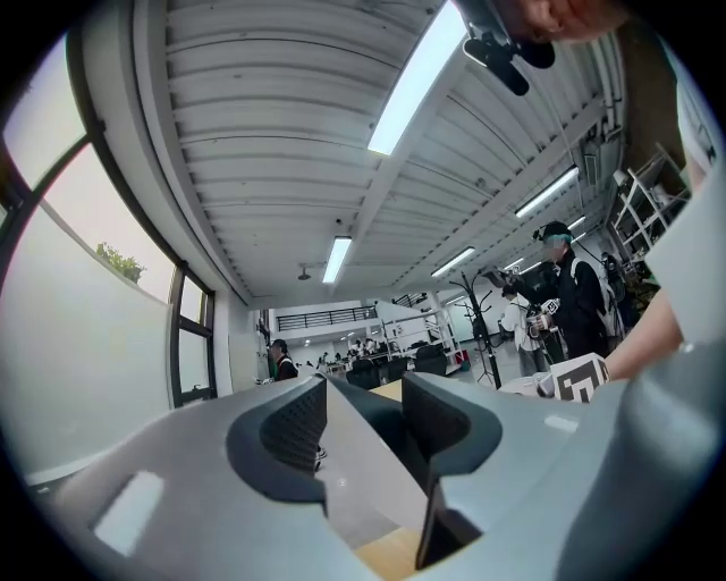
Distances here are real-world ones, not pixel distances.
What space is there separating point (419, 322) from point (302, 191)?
13.696 ft

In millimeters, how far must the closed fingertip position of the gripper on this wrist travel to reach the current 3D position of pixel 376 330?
5248

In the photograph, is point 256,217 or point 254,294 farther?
point 254,294

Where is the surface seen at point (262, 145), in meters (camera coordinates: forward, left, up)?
(1.028, 0.801, 1.176)

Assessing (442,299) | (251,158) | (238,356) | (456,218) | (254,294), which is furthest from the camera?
(442,299)

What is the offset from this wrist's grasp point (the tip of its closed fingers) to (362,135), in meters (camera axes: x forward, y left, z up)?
(1.041, -0.001, 1.357)

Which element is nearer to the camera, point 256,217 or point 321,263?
point 256,217

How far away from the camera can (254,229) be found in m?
1.870

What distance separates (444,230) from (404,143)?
6.486 feet

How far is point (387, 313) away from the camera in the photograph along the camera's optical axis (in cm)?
487.2

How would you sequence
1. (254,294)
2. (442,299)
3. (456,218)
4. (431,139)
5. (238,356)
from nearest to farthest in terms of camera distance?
(431,139)
(238,356)
(456,218)
(254,294)
(442,299)

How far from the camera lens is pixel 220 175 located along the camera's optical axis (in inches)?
43.71

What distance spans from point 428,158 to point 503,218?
7.434 ft

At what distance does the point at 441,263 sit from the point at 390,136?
3.364 m

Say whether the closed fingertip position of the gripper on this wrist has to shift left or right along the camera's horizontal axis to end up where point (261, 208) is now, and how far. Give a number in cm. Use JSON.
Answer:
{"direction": "left", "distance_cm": 109.9}

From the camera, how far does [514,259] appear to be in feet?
14.539

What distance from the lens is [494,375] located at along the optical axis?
116.1cm

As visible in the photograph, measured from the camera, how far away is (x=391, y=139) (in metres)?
0.946

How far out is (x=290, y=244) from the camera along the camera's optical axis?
7.606ft

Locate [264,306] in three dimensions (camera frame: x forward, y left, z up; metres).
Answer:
(3.650, 2.229, -0.385)

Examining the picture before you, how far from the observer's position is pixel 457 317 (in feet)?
15.257

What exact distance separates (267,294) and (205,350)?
192.6cm

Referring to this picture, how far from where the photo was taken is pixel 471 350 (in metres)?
4.612

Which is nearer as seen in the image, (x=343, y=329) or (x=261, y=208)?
(x=261, y=208)

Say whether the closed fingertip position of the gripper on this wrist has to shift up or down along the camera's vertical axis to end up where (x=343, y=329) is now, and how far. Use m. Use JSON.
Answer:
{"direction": "down", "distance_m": 1.117}

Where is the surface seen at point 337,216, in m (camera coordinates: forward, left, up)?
(2.024, 0.297, 0.926)

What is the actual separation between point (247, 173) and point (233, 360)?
2.434m
